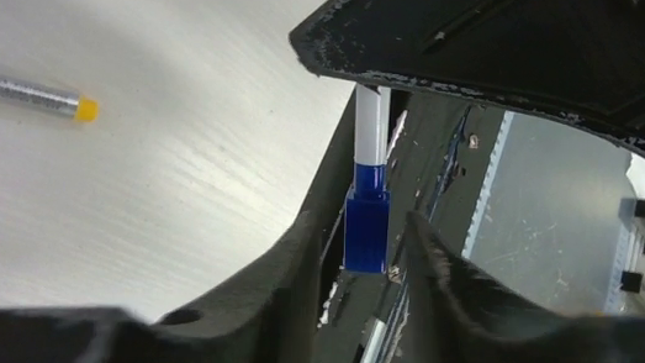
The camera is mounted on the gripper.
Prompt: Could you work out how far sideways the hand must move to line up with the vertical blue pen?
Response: Right by 0.2 centimeters.

